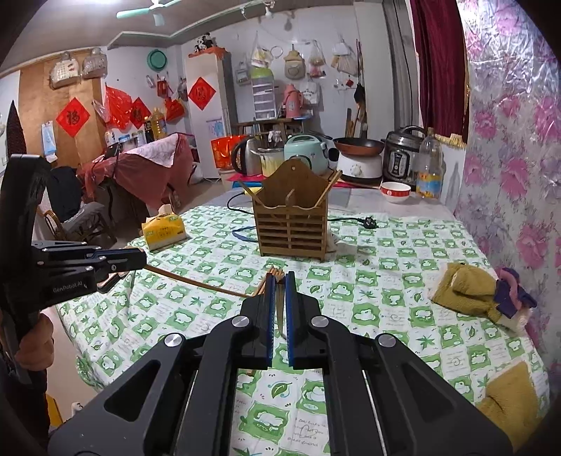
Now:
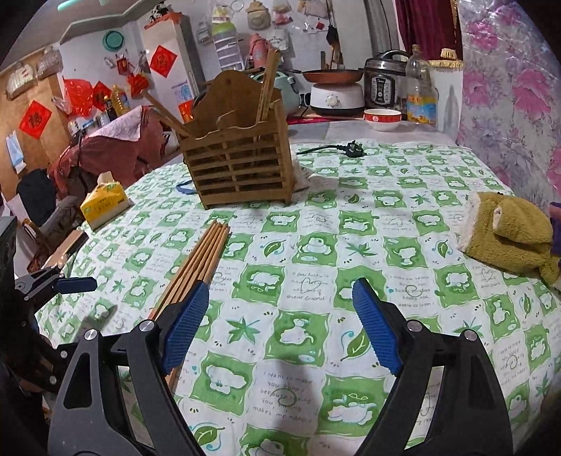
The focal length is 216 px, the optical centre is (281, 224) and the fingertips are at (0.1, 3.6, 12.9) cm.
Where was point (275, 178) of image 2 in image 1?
[317, 243]
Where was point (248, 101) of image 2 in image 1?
[305, 184]
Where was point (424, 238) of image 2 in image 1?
[406, 290]
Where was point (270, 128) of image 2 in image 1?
[320, 212]
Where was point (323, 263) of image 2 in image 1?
[345, 300]
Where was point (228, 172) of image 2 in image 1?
[286, 235]
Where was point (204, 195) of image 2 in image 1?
[263, 246]
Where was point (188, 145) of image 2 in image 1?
[259, 210]
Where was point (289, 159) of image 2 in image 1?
[326, 230]
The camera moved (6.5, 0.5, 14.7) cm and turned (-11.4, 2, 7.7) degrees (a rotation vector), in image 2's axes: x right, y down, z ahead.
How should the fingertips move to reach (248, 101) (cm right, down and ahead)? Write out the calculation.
Same point in image 1: (305, 184)
Lens distortion: too large to triangulate
Depth by eye ≈ 27.2 cm
Right of the camera ≈ -4.7 cm
Down from the camera ≈ -17.6 cm
Offset = (right, down, depth) − fingertips = (-4.7, -17.6, 27.2) − (0.1, 3.6, 12.9) = (-4.8, -21.2, 14.3) cm
Is that point where the fingertips would close? no
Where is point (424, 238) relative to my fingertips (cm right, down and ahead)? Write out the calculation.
Same point in image 1: (406, 290)
Lens distortion: too large to triangulate
Depth by eye ≈ 19.4 cm
Right of the camera ≈ 15.3 cm
Down from the camera ≈ 1.5 cm
Offset = (right, down, depth) − fingertips = (15.3, 1.5, 19.4) − (0.1, 3.6, 12.9) = (15.2, -2.1, 6.5) cm
Is that point where the fingertips would close? no
